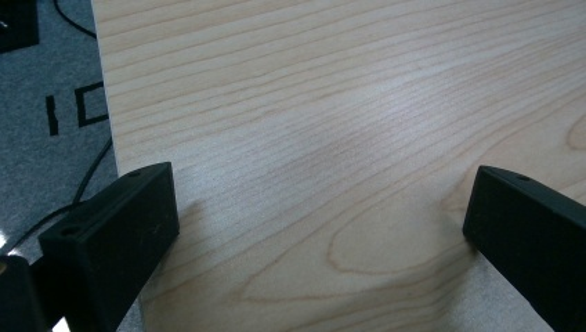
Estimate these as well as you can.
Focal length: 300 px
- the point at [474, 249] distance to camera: 9 centimeters
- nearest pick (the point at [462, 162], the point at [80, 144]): the point at [462, 162]
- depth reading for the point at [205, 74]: 12 centimeters
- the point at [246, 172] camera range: 11 centimeters
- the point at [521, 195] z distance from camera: 7 centimeters
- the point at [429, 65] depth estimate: 13 centimeters
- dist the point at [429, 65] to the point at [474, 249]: 8 centimeters
